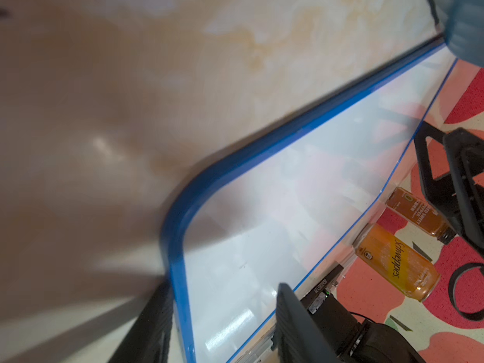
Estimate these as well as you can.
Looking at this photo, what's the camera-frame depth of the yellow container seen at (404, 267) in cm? 41.0
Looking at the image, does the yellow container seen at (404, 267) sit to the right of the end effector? Yes.
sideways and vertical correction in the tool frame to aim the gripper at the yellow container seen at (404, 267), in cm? right 28.1; down 25.5
